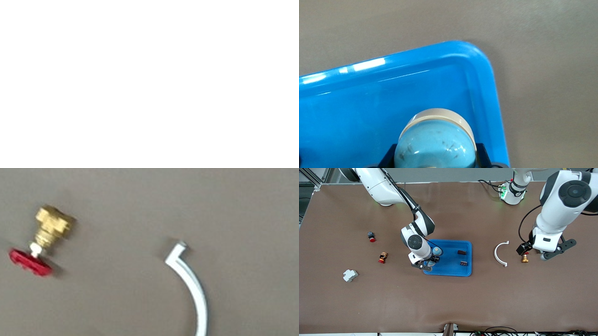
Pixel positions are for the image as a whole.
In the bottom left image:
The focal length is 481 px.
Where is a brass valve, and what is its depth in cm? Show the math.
Location: (43, 241)
Edges: (35, 254), (59, 212)
Apparent size = √((59 - 35)² + (254 - 212)²) = 48 px
Real size ≈ 5.6 cm
Distance from the camera = focal length × real size / apparent size = 481 × 5.6 / 48 = 56.1 cm
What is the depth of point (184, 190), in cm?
54.3
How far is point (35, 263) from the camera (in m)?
0.532
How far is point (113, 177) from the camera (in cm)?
55.4
